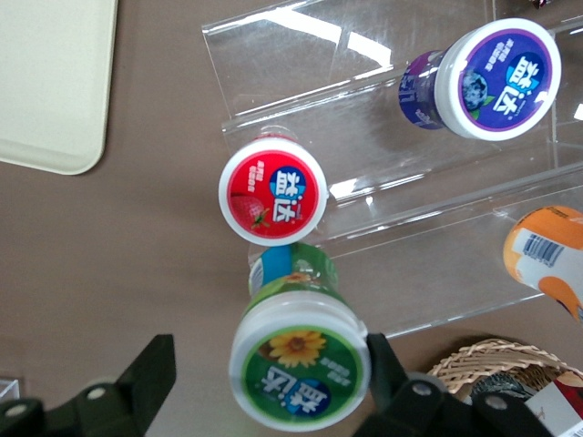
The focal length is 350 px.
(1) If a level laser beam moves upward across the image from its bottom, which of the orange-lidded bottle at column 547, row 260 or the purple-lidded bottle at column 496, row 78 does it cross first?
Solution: the orange-lidded bottle
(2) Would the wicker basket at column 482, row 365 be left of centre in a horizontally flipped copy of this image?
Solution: yes
